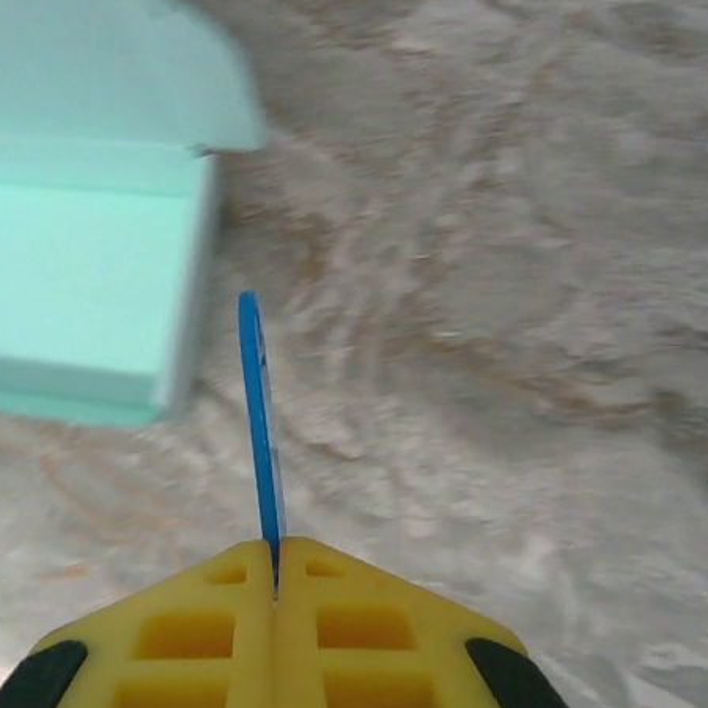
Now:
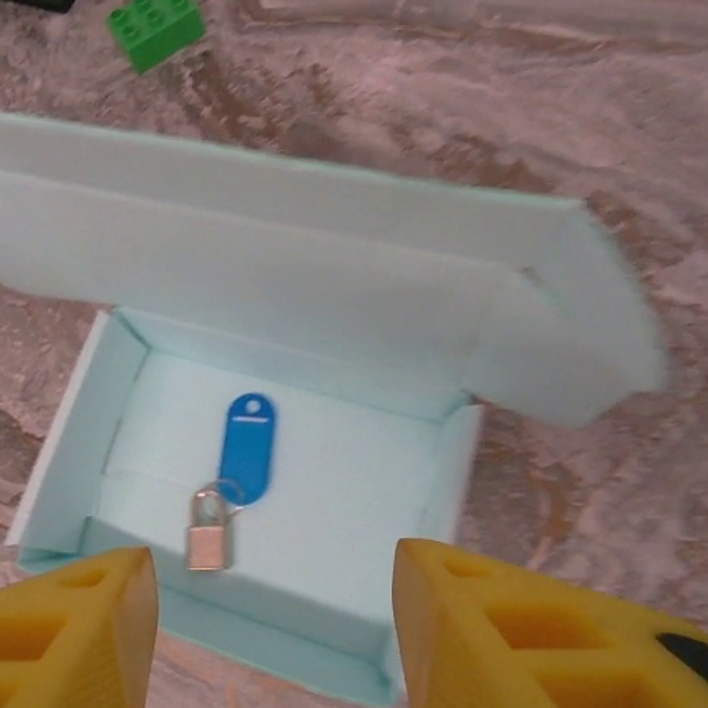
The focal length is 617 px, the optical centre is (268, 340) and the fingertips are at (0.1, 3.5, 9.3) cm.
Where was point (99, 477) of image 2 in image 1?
out of view
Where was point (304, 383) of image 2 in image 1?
[73, 181]
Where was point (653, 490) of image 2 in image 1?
[393, 221]
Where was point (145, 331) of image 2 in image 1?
out of view
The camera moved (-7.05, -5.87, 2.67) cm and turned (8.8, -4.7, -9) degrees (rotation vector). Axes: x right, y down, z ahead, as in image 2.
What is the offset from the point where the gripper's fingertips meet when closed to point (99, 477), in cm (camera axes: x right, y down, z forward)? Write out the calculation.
In image 1: out of view, so can't triangulate
Depth by eye ≈ 27.5 cm
Right of the camera = (x − centre x) × depth / focal length = (99 − 268) × 27.5 / 617 = -7.5 cm
Down from the camera = (y − centre y) × depth / focal length = (477 − 340) × 27.5 / 617 = 6.1 cm
From the fingertips = (right, down, depth) − fingertips = (-7.5, 6.1, 27.5) − (0.1, 3.5, 9.3) = (-7.6, 2.6, 18.2) cm
Between the fingers? no
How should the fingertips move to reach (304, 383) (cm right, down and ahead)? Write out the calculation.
In image 1: (73, 181)
Lens distortion: small
Without the rotation = (73, 181) rotated by (-8.8, 4.7, 9) degrees = (151, 258)
Shift in x = 151 − 304 = -153 px
Pixels from centre = 151 − 268 = -117 px
Depth = (focal length × move right − pixels from centre × move ahead) / shift = (617 × (-7.05) − (-117) × 2.67) / (-153) = (-4349.85 − (-312.39)) / (-153) = -4037.46 / (-153) = 26.4 cm
Right of the camera = (x − centre x) × depth / focal length = (304 − 268) × 26.4 / 617 = 1.5 cm
Down from the camera = (y − centre y) × depth / focal length = (383 − 340) × 26.4 / 617 = 1.8 cm
From the fingertips = (right, down, depth) − fingertips = (1.5, 1.8, 26.4) − (0.1, 3.5, 9.3) = (1.4, -1.7, 17.1) cm
Between the fingers? no
